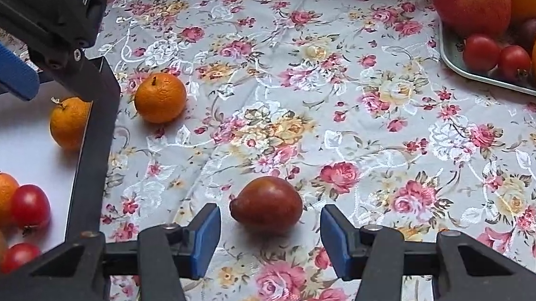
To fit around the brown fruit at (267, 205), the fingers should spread 3.6 cm.
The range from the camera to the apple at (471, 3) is 25.5 cm.
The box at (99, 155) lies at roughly 23.7 cm from the camera.
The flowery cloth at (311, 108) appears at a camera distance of 26.7 cm.
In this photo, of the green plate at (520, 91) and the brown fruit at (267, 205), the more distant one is the green plate.
